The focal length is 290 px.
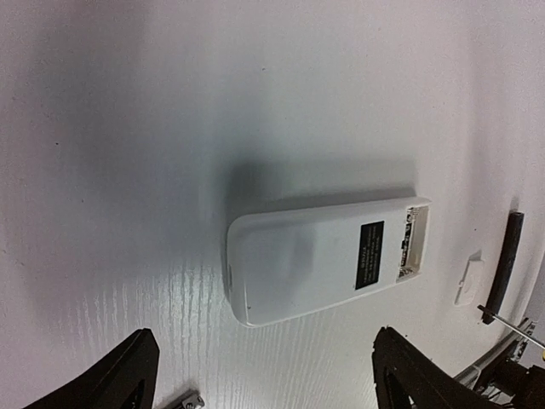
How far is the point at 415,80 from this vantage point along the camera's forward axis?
165 millimetres

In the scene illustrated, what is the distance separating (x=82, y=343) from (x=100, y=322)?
0.060 ft

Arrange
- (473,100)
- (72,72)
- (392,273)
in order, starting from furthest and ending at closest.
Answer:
(473,100) > (392,273) > (72,72)

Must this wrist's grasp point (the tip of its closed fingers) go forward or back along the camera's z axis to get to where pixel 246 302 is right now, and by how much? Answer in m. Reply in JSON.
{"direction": "forward", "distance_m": 0.032}

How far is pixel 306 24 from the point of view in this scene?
13.0 cm

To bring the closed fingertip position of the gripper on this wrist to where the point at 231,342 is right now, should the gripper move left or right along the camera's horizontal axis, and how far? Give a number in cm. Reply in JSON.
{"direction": "left", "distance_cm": 1.8}

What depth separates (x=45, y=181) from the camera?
3.87 inches

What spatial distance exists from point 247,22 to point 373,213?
0.114m

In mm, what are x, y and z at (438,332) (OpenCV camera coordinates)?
(178, 137, 239)

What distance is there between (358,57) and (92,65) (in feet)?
0.446

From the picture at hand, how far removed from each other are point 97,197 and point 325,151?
111mm

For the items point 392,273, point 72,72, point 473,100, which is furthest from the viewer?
point 473,100

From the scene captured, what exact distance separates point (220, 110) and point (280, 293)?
8.7 centimetres

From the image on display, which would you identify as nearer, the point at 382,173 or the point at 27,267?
the point at 27,267

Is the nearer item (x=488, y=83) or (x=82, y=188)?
(x=82, y=188)

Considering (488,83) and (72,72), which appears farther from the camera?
(488,83)

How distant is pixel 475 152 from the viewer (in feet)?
0.682

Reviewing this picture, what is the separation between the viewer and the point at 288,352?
16.2 centimetres

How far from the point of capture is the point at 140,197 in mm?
116

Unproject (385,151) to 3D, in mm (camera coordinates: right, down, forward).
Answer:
(72, -29, 163)

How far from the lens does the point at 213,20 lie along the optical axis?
4.45 inches

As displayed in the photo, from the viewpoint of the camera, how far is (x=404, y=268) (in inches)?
6.67

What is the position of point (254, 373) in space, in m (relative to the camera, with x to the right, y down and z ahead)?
(-0.007, 0.107, 0.156)

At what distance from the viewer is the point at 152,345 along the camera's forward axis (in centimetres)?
9.2

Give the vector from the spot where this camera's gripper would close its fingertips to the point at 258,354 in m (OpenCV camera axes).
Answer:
(-0.004, 0.039, 0.061)

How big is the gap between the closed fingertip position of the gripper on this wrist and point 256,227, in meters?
0.051
